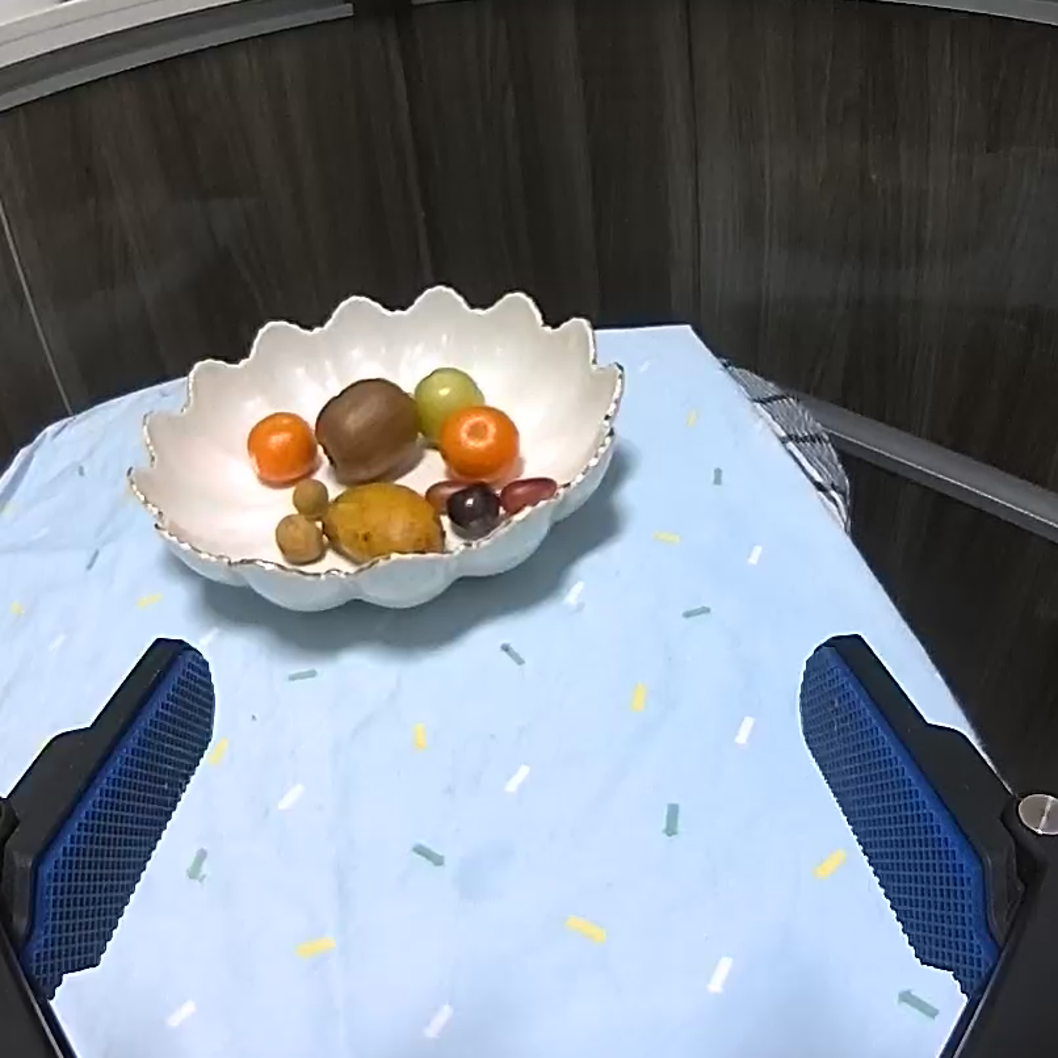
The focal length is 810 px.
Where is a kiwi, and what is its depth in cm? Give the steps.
Pixel: (373, 423)
Edge pixels: (326, 453), (415, 405)
Apparent span = √((415 - 326)² + (453 - 405)²) = 101 px
True span ≈ 6.0 cm
Depth = focal length · true span / apparent span = 810 · 6.0 / 101 = 48.1 cm
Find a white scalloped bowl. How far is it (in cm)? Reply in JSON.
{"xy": [533, 370], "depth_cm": 52.8}
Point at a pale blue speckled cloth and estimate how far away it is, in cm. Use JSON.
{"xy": [496, 910], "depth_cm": 26.0}
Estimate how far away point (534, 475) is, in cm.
48.0
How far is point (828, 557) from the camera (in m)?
0.392
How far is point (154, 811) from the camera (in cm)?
8.5
